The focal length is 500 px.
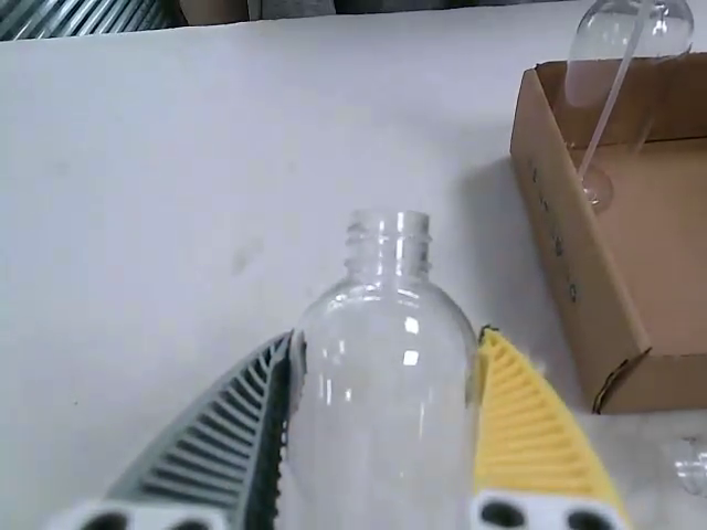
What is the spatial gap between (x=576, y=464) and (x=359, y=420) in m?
0.04

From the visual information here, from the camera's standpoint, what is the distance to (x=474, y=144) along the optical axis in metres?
0.31

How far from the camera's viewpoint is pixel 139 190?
314 millimetres

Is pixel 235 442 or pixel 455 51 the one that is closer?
pixel 235 442

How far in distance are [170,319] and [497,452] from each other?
0.19 m

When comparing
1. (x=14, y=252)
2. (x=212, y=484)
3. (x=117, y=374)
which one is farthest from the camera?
(x=14, y=252)

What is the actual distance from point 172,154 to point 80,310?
12.6cm

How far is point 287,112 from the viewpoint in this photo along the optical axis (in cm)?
35.3

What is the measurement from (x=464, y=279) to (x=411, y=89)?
0.17 metres

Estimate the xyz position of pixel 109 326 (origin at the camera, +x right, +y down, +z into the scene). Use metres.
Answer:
(-0.121, 0.030, 0.247)

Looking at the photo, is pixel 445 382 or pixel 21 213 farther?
pixel 21 213

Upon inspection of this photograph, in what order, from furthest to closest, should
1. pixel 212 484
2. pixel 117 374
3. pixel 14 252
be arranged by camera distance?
pixel 14 252 > pixel 117 374 > pixel 212 484

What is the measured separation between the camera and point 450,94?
34.5cm

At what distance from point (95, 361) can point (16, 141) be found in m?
0.23

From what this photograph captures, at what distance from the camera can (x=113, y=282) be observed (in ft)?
0.88

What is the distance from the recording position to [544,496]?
0.251ft

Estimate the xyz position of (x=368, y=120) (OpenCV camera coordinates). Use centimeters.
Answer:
(0.9, -9.8, 33.6)

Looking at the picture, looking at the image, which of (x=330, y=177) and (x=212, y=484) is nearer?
(x=212, y=484)

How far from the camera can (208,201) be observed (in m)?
0.30

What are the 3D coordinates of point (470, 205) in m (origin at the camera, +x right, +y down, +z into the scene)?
(0.064, -0.034, 0.278)

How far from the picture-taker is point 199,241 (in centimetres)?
28.0

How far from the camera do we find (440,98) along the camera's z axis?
0.34 metres

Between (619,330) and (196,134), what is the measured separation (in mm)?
290
